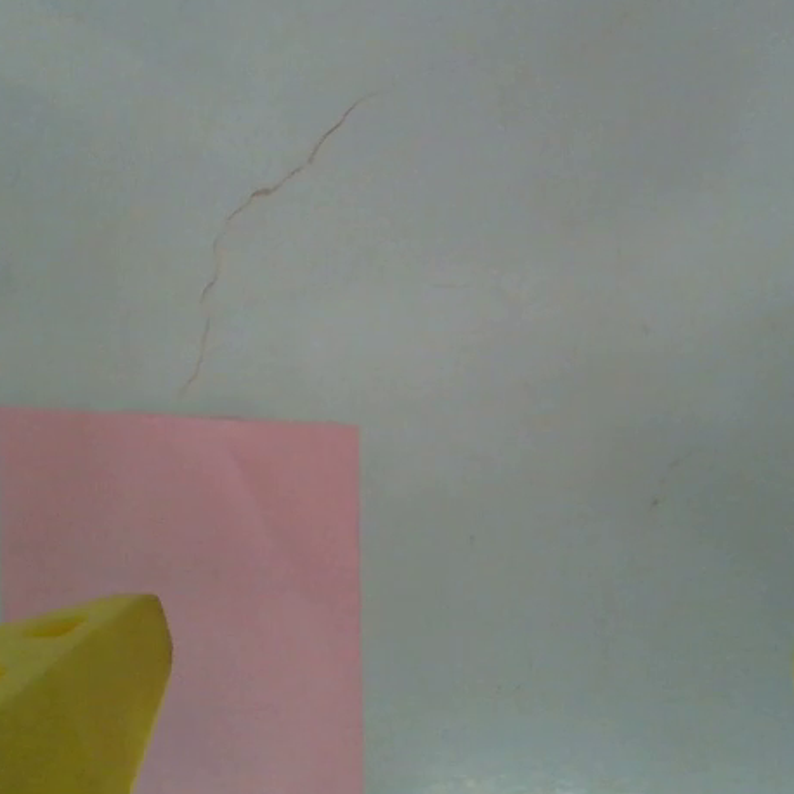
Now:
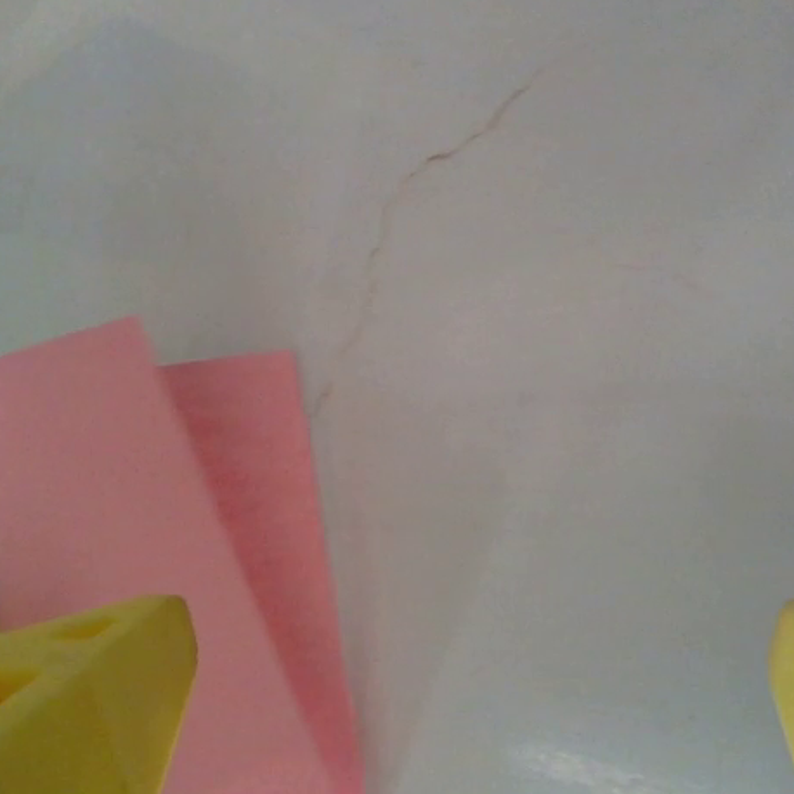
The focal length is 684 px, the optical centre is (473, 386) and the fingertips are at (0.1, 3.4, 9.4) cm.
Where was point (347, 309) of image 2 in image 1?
[185, 346]
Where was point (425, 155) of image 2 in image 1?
[249, 191]
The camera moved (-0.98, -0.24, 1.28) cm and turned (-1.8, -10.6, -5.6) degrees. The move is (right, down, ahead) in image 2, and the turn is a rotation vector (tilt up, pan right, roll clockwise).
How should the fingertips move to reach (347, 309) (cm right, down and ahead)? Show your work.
Match in image 1: (185, 346)
Lens distortion: small, but the parallax is too slight for a reliable depth
Depth by eye ≈ 25.4 cm
Right of the camera = (x - centre x) · depth / focal length = (347 - 473) · 25.4 / 684 = -4.7 cm
Down from the camera = (y - centre y) · depth / focal length = (309 - 386) · 25.4 / 684 = -2.9 cm
Offset = (right, down, depth) - fingertips = (-4.7, -2.9, 25.4) - (0.1, 3.4, 9.4) = (-4.8, -6.3, 16.0) cm
Between the fingers? no
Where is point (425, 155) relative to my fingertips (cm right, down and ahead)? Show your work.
Match in image 1: (249, 191)
Lens distortion: small, but the parallax is too slight for a reliable depth
Depth by eye ≈ 23.1 cm
Right of the camera = (x - centre x) · depth / focal length = (425 - 473) · 23.1 / 684 = -1.6 cm
Down from the camera = (y - centre y) · depth / focal length = (155 - 386) · 23.1 / 684 = -7.8 cm
Offset = (right, down, depth) - fingertips = (-1.6, -7.8, 23.1) - (0.1, 3.4, 9.4) = (-1.7, -11.2, 13.7) cm
Between the fingers? no
